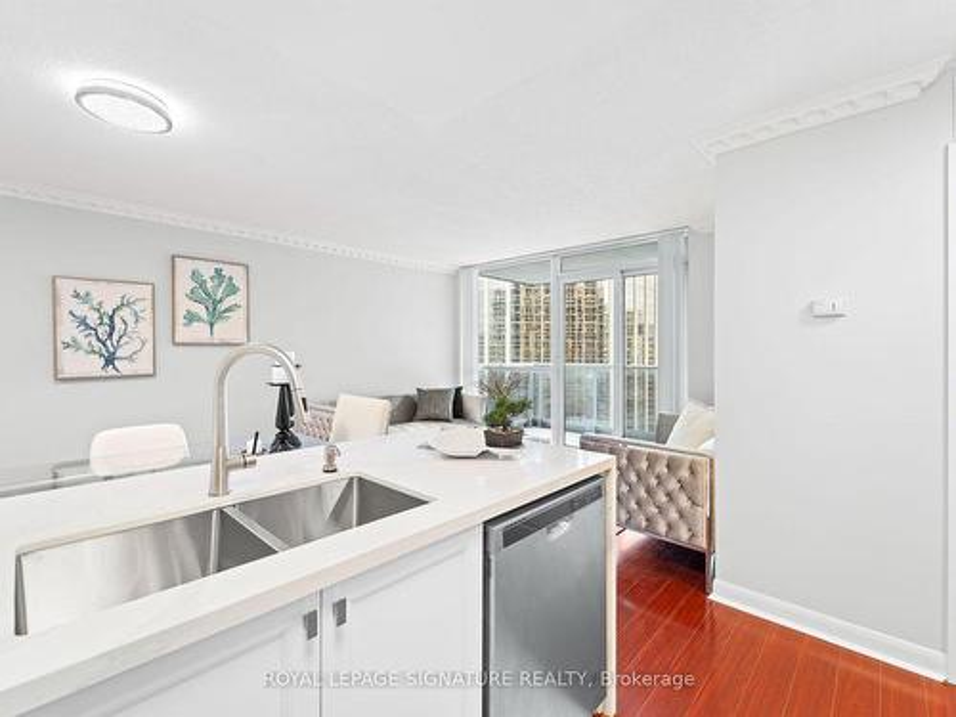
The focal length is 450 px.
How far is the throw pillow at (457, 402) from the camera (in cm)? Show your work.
Opposite edges: (458, 386), (458, 419)
Actual span ≈ 39.6 cm
Span in pixels = 419 − 386 = 33 px
Distance = focal length × actual span / span in pixels = 450 × 39.6 / 33 = 540.0 cm
